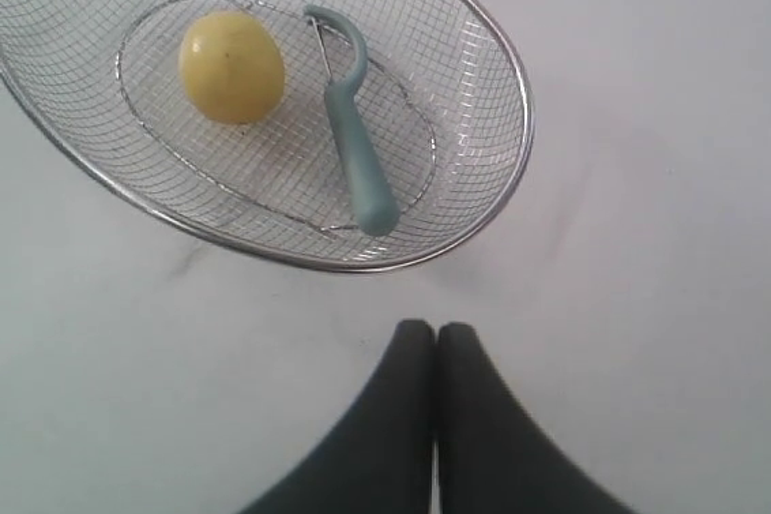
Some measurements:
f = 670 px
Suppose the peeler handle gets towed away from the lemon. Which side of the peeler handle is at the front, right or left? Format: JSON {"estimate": "right"}
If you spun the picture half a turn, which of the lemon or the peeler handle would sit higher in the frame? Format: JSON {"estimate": "the peeler handle"}
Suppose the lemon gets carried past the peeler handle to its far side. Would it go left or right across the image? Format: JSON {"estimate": "right"}
